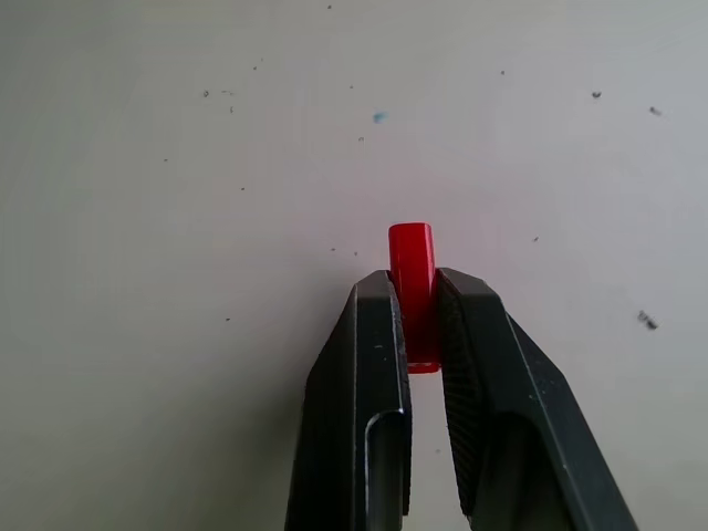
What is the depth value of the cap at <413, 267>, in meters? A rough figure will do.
approximately 0.09 meters
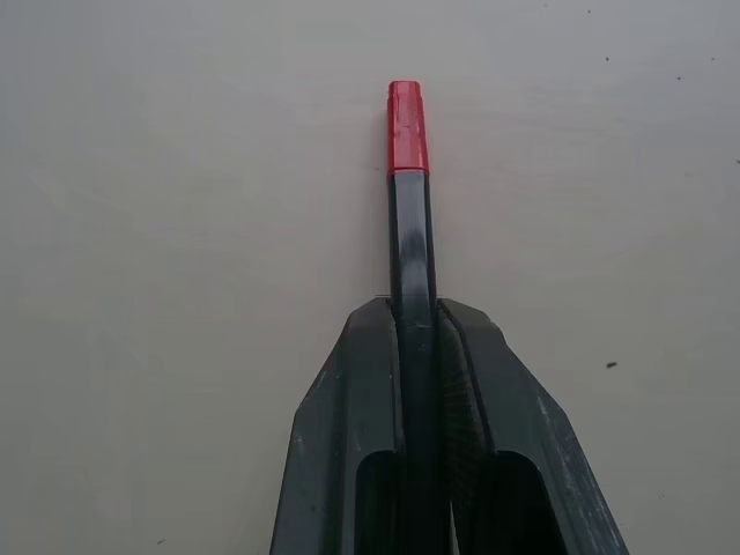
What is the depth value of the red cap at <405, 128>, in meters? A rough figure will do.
approximately 0.11 meters
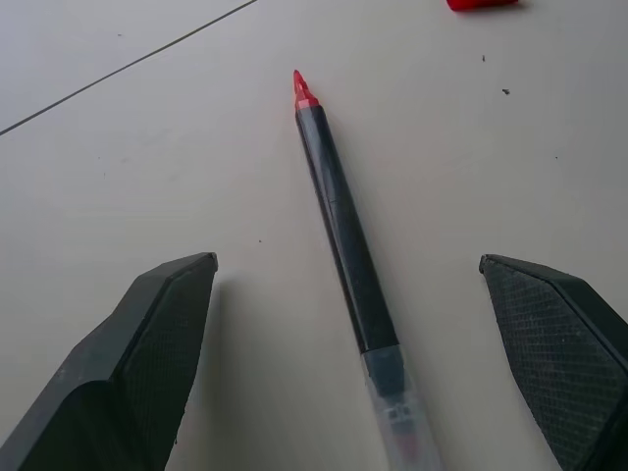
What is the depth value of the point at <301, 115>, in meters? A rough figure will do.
approximately 0.12 meters
